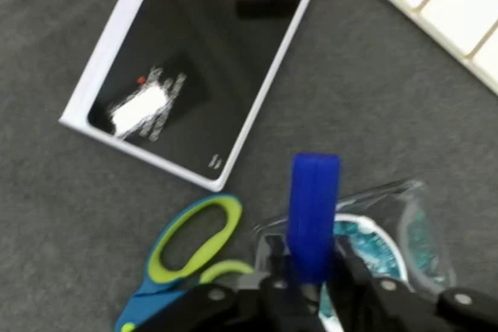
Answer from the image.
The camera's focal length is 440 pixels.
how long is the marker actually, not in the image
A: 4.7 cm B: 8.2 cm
A
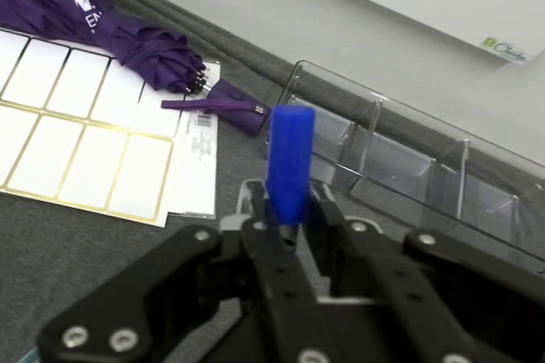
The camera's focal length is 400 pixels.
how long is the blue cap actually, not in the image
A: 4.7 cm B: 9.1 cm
A
